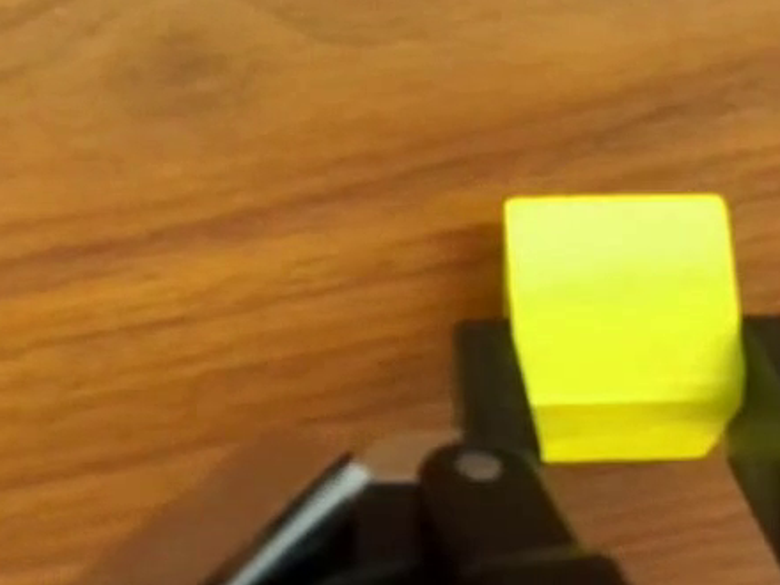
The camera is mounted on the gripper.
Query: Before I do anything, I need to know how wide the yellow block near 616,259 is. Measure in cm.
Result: 2.9 centimetres
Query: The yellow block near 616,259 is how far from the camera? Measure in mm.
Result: 166 millimetres
